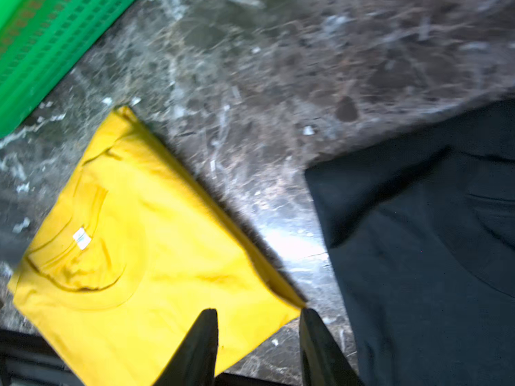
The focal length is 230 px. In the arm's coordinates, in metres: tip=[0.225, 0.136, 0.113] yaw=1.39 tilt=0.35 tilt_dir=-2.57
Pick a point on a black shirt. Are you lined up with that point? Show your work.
Black shirt: at (445, 259)
Going straight down, the gripper lands at: (286, 222)
Offset right in the image ≈ 0.110 m
Offset up in the image ≈ -0.008 m
Image right, in the arm's axes = (cos(yaw), sin(yaw)) = (cos(1.39), sin(1.39)) = (0.180, 0.984)
Image up, in the arm's axes = (-sin(yaw), cos(yaw)) = (-0.984, 0.180)
Move = offset right * image right + offset up * image up = 0.110 * (0.180, 0.984) + (-0.008) * (-0.984, 0.180) = (0.028, 0.107) m
Goal = tip + move = (0.225, 0.136) + (0.028, 0.107) = (0.253, 0.243) m
Distance to move = sqrt(0.028^2 + 0.107^2) = 0.111 m
Lined up (within 0.02 m)? 0.111 >= 0.02, so no
